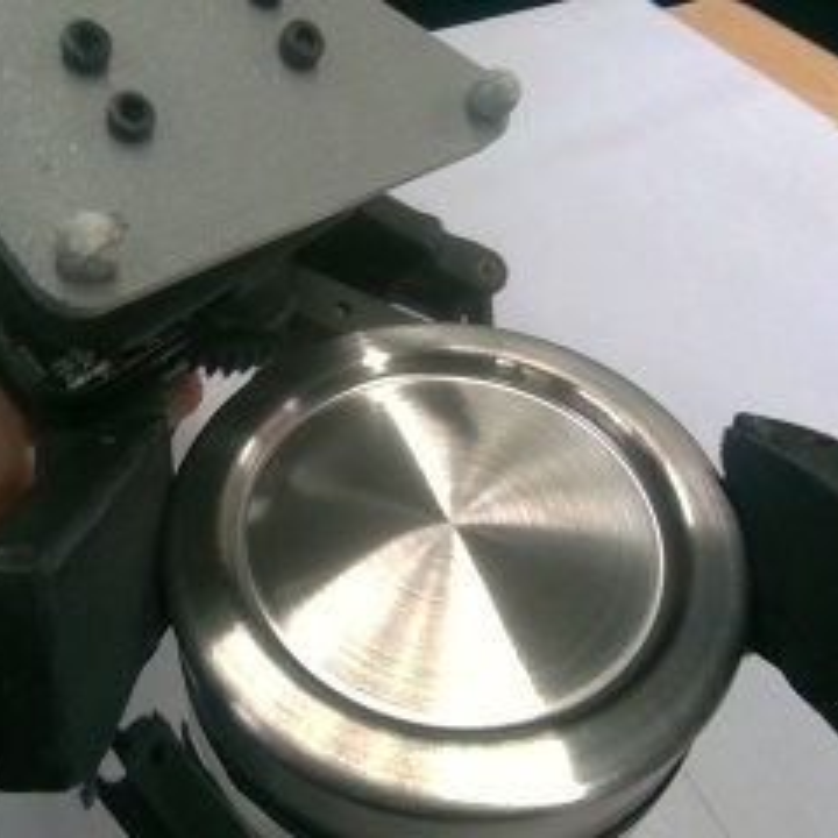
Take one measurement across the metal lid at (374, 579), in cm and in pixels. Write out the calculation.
Physical size ≈ 6.1 cm
Endpoints: (169, 579), (741, 579)
Size in pixels = 741 - 169 = 572 px
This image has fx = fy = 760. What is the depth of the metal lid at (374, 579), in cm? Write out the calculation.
Depth = focal length · physical size / size in pixels = 760 · 6.1 / 572 = 8.1 cm
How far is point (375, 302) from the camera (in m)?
0.141
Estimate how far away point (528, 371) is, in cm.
9.5
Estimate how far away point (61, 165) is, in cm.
6.9
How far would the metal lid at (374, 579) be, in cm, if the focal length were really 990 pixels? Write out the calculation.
Depth = focal length · physical size / size in pixels = 990 · 6.1 / 572 = 10.6 cm
